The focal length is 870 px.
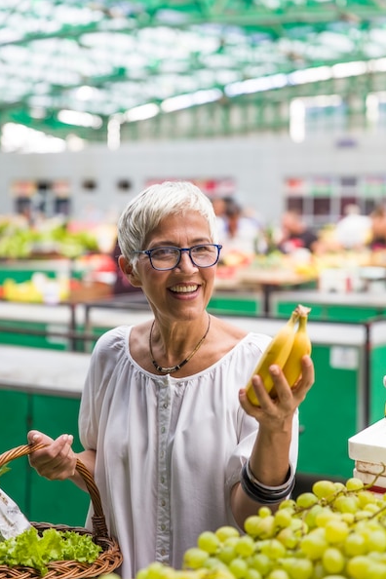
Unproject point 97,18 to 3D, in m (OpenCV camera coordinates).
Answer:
(-2.14, -6.12, 19.56)

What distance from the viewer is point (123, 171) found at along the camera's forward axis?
80.2 ft

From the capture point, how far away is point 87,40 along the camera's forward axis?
23525 mm

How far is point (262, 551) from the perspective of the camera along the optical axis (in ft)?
3.62

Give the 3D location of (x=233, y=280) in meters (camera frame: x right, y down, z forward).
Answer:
(0.37, -0.08, 7.83)

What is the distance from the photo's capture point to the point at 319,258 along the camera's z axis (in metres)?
9.37

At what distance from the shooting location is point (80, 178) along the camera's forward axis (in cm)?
2540

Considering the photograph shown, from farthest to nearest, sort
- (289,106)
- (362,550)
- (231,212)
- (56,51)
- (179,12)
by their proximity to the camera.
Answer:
(289,106) → (56,51) → (179,12) → (231,212) → (362,550)

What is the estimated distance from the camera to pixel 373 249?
1004cm

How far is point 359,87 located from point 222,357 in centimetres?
3378

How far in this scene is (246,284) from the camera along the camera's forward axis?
25.8 feet

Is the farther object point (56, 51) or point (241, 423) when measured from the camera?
point (56, 51)

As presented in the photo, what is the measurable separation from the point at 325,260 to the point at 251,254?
796 millimetres

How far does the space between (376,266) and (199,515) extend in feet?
24.7

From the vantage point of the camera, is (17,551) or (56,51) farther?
(56,51)

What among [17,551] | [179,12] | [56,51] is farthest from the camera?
[56,51]

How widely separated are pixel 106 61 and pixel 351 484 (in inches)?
1026

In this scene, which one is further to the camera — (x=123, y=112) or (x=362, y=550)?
(x=123, y=112)

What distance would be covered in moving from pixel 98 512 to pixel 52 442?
0.53ft

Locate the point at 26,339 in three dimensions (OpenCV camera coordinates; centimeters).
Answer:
(-128, 39, 668)

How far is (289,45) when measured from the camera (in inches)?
1026

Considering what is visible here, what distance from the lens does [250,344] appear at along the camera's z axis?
73.1 inches

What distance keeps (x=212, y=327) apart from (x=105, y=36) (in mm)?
22648
